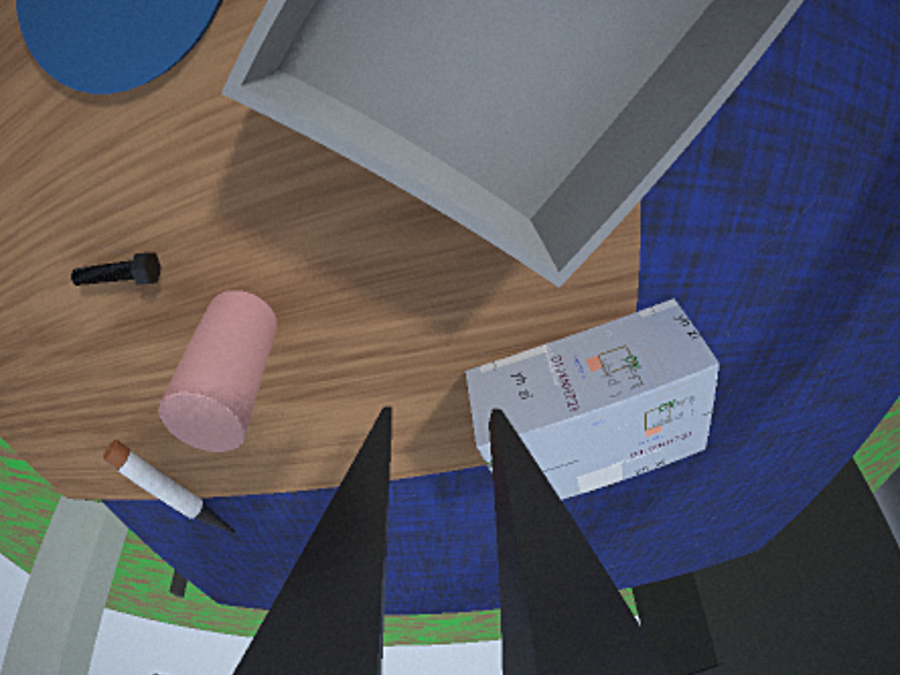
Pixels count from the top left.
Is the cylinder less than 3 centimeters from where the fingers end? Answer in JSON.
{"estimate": false}
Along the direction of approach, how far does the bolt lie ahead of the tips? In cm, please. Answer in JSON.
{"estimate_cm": 5.5}
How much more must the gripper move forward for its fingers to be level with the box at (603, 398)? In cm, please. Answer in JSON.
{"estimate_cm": 3.2}
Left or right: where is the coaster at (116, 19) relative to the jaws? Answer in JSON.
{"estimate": "left"}
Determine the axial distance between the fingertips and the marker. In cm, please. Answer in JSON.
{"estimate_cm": 5.0}
